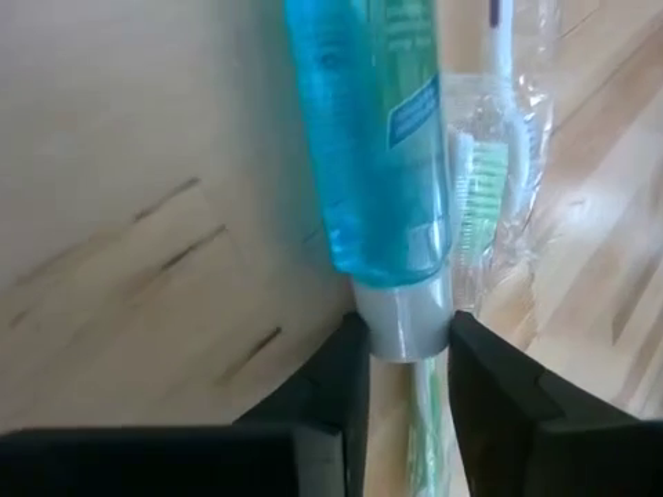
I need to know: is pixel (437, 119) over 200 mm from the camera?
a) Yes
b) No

b

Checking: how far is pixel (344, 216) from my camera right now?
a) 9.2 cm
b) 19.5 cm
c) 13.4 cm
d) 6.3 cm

a

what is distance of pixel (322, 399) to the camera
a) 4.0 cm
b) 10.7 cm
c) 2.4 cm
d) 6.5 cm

d

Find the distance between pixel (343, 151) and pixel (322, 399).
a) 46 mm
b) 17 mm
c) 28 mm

a

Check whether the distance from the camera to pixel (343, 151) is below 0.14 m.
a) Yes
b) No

a

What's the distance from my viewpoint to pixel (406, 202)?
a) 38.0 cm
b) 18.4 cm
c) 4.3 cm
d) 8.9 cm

d

